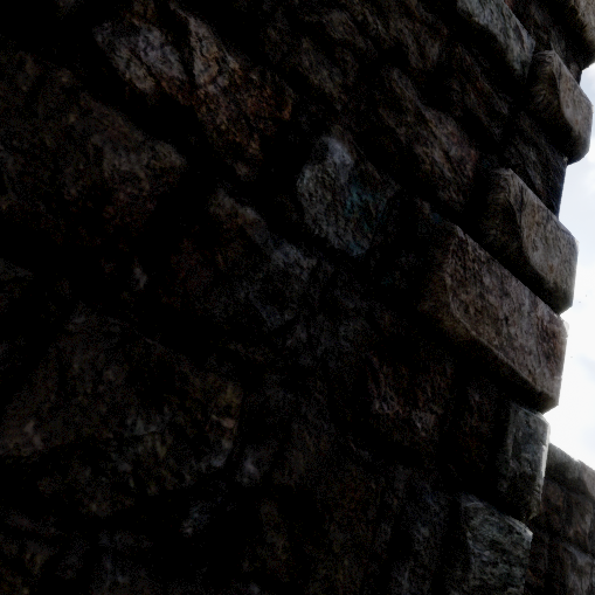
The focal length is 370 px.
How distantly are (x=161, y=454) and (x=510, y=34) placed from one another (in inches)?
86.5

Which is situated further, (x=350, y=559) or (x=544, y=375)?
(x=544, y=375)

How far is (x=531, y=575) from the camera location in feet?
9.53

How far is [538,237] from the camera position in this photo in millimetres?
1516

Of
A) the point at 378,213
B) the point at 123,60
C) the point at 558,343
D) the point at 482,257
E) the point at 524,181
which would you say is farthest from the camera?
the point at 524,181

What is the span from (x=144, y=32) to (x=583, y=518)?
4.50m

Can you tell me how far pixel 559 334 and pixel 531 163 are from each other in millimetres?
773

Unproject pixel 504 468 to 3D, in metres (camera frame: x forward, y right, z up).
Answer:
(1.24, 0.65, -0.54)

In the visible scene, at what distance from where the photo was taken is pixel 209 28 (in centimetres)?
101

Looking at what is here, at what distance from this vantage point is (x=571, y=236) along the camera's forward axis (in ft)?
5.46

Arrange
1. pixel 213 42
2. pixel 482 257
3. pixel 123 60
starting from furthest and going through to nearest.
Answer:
pixel 482 257 > pixel 213 42 > pixel 123 60

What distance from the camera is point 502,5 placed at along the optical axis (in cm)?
176

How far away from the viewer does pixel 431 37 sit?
1.52m

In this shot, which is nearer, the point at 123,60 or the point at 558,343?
the point at 123,60

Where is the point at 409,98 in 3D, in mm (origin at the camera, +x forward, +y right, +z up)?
(1380, 402, 721)

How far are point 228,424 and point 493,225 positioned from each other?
1145 millimetres

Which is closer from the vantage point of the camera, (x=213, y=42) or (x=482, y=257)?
(x=213, y=42)

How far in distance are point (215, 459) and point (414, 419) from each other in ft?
1.99

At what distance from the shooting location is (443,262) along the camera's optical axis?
1.22 metres

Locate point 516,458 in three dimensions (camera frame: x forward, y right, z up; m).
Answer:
(1.26, 0.70, -0.52)

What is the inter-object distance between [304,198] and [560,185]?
1.43 m

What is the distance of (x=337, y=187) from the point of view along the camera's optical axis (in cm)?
114

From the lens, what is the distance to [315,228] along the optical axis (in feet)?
3.50
